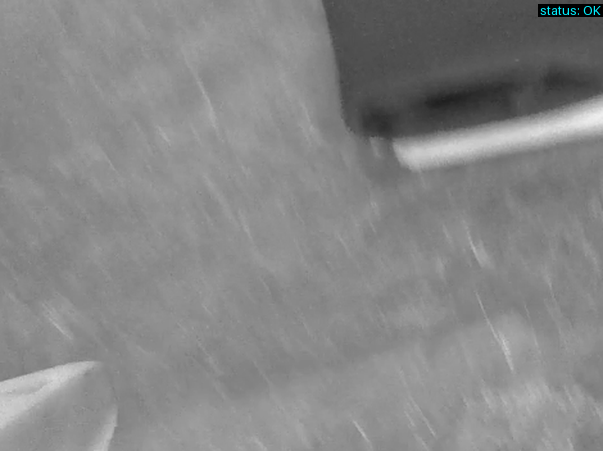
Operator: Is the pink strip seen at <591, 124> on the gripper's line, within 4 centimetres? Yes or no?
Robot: No.
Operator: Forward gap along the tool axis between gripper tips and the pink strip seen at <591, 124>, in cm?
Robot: Approximately 16.0 centimetres.
